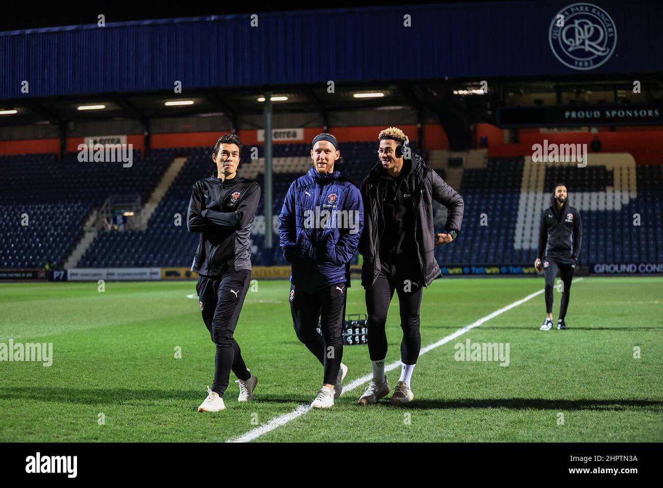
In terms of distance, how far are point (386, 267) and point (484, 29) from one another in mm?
29993

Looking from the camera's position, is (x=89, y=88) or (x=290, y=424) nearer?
(x=290, y=424)

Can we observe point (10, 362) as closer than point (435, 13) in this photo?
Yes

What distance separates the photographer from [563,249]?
12492mm

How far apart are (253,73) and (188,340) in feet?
85.5

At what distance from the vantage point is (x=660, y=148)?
41.3 metres

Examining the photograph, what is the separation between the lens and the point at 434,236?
6.38m

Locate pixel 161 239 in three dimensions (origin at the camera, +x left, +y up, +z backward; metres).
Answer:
(8.82, 0.23, -40.94)

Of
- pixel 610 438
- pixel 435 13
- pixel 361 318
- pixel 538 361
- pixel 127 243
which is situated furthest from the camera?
pixel 127 243

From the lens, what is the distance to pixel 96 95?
37906 millimetres

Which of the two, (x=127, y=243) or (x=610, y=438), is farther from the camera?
(x=127, y=243)

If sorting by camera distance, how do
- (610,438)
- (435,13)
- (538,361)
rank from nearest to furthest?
(610,438) < (538,361) < (435,13)

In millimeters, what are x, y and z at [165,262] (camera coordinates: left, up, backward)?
(8263, -927, -39188)

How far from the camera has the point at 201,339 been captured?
11508 mm

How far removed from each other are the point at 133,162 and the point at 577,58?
26.9 metres

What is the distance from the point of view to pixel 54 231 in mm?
42719

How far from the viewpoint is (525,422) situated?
546cm

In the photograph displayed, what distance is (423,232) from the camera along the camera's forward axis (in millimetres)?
6211

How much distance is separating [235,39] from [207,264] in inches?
1226

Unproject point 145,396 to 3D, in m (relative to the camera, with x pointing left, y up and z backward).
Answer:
(1.59, -1.30, -6.71)

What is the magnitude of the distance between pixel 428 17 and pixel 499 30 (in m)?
3.10

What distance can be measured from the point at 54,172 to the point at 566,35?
30840mm
